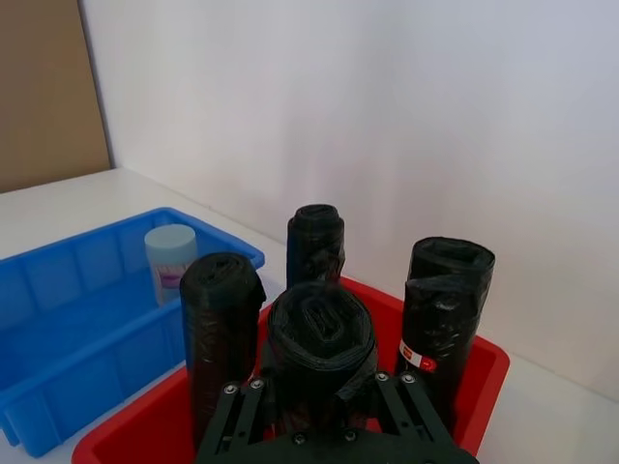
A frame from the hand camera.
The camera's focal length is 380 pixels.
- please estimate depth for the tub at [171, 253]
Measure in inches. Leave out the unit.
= 14.6
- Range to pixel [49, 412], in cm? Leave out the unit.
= 25.4
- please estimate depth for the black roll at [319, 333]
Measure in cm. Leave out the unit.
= 14.0
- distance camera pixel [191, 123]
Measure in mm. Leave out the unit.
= 584
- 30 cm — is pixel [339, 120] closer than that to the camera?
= No.
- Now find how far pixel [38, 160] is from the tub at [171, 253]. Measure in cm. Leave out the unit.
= 49.4
